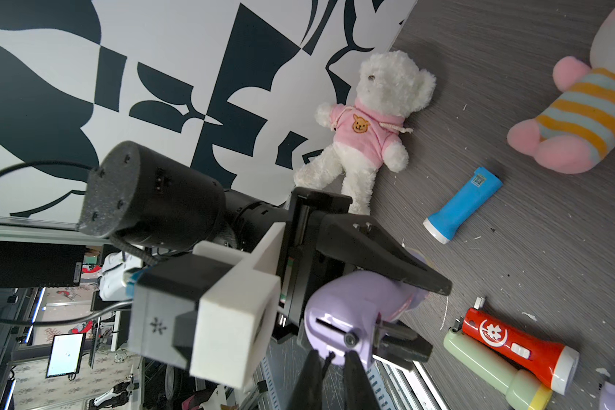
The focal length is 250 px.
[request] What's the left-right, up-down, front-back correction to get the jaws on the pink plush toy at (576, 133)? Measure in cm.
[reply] For the jaws to reach the pink plush toy at (576, 133), they need to travel 24.9 centimetres right, 5.0 centimetres up and 20.9 centimetres forward.
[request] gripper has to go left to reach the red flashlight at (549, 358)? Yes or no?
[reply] no
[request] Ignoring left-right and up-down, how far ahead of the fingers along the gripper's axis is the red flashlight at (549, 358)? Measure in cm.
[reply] Ignoring sideways offset, the red flashlight at (549, 358) is ahead of the fingertips along the approach axis by 11.9 centimetres.
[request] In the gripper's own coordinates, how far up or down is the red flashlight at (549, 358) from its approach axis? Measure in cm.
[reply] The up/down offset of the red flashlight at (549, 358) from the tool axis, in the gripper's frame, is 16.0 centimetres down.
